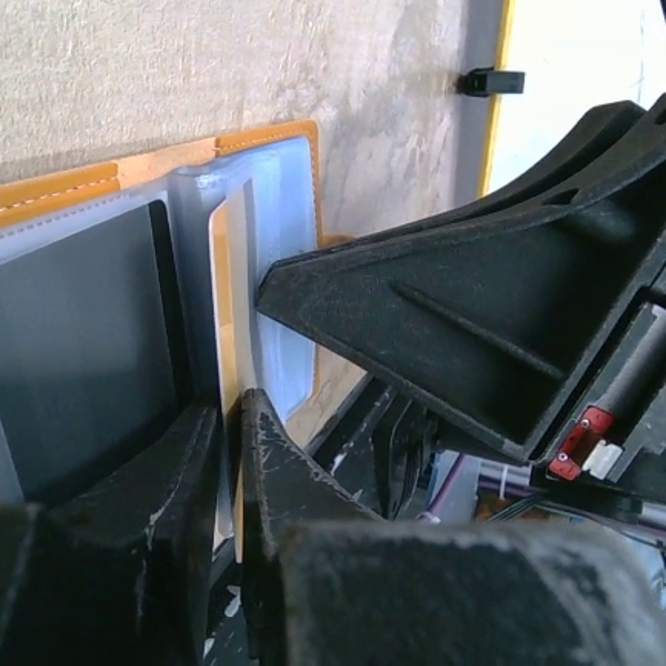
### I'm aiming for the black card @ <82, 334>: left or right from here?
left

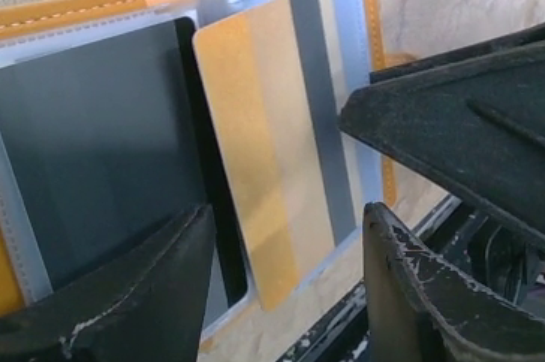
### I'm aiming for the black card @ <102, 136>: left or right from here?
left

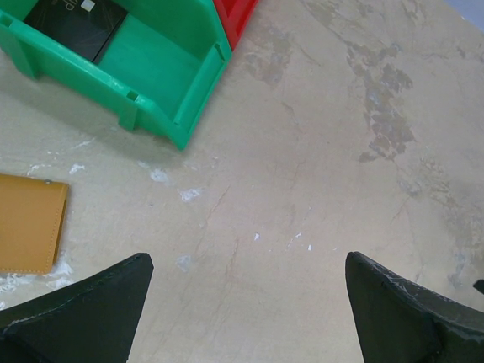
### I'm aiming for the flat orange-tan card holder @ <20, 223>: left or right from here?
left

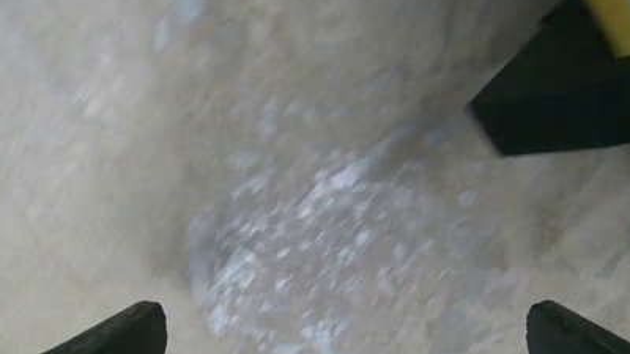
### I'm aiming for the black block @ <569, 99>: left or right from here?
right

